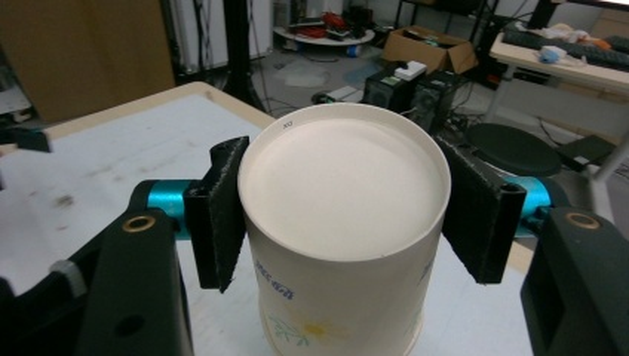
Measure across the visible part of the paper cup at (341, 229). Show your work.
True span ≈ 4.9 cm
Edges: (248, 229), (441, 229)
Apparent span = 441 − 248 = 193 px
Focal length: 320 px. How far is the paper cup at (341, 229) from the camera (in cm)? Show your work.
Depth = focal length × true span ÷ apparent span = 320 × 4.9 ÷ 193 = 8.1 cm
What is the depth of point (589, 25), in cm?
203.3
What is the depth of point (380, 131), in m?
0.101
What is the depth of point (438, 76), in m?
1.806
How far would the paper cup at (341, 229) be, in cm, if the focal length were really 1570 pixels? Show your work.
Depth = focal length × true span ÷ apparent span = 1570 × 4.9 ÷ 193 = 39.9 cm
